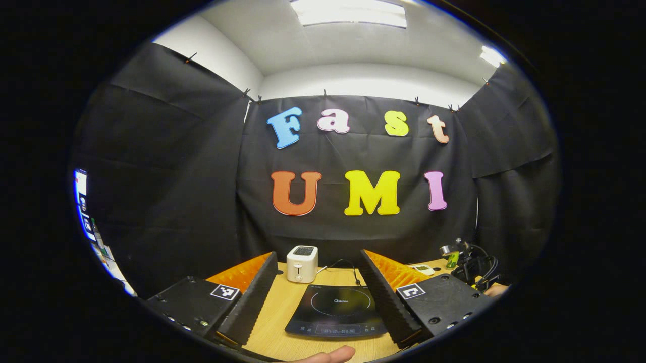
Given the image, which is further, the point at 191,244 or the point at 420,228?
the point at 420,228

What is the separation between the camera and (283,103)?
109.9cm

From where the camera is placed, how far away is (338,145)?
1.019 meters

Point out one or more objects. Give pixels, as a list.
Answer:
- induction cooktop (337, 317)

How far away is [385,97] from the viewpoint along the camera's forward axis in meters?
1.140

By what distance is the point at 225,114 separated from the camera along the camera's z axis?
0.849m

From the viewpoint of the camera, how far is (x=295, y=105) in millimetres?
1093

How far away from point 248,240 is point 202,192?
452 mm

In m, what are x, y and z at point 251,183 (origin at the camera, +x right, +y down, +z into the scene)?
(-0.451, -0.001, 0.971)

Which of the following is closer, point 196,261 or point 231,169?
point 196,261

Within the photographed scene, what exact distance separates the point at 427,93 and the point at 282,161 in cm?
174.1

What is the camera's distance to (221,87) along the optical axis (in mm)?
759

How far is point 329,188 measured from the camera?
96.8cm

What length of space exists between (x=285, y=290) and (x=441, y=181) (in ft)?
3.739

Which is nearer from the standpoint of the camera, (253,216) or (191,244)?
(191,244)

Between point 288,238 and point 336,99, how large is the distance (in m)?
1.186

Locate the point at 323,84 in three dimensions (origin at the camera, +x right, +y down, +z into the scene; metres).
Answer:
(0.030, -1.309, 1.551)

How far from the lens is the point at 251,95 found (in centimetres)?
111.6
